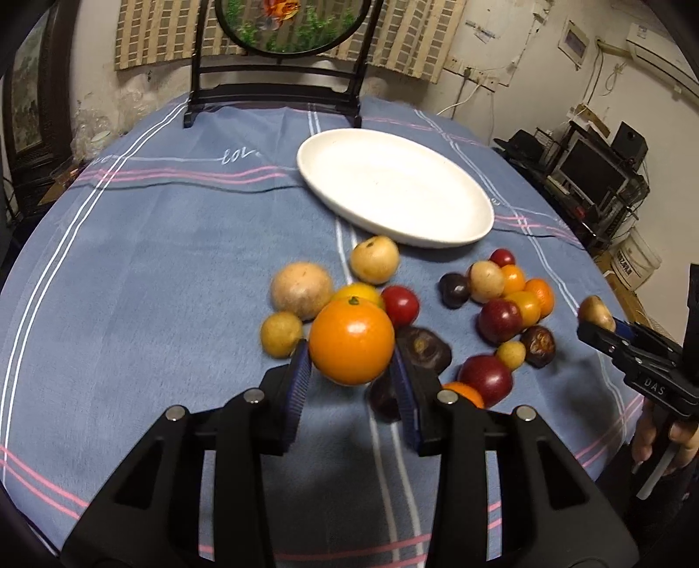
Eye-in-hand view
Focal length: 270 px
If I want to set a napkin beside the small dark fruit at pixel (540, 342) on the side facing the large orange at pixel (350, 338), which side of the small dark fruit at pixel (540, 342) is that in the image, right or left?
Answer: Left
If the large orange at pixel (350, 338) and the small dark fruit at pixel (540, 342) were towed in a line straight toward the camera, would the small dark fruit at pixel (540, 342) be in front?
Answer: No
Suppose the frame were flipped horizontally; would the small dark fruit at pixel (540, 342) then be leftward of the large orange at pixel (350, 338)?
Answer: Yes
